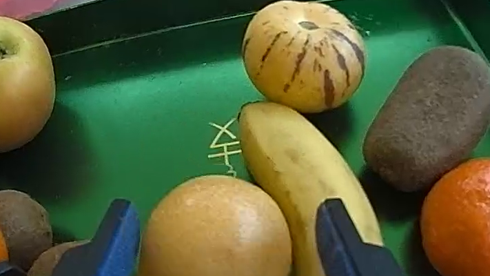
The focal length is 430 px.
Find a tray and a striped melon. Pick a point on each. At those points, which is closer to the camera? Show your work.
Tray: pixel (136, 105), depth ≈ 20.8 cm
Striped melon: pixel (305, 56), depth ≈ 16.2 cm
Compare the depths: 16.2 < 20.8
Answer: striped melon
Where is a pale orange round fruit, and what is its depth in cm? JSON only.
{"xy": [216, 253], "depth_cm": 11.0}
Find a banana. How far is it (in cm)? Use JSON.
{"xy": [309, 188], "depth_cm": 13.3}
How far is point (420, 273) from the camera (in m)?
0.131
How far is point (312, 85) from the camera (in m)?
0.162
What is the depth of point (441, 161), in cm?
13.6
